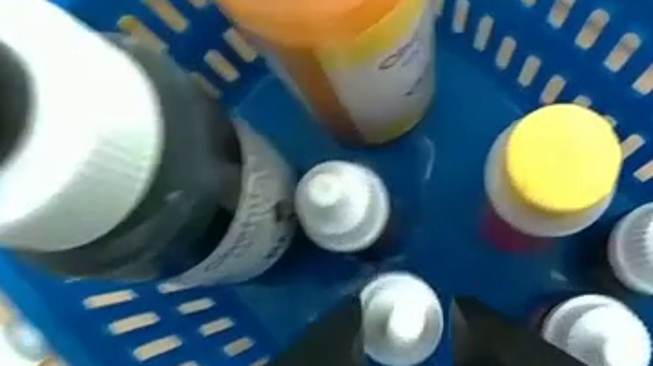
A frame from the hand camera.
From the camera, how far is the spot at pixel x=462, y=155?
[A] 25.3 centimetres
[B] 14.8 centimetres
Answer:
B
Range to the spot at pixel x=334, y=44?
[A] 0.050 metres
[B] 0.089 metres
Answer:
B
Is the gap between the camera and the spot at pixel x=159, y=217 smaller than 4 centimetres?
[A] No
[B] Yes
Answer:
A
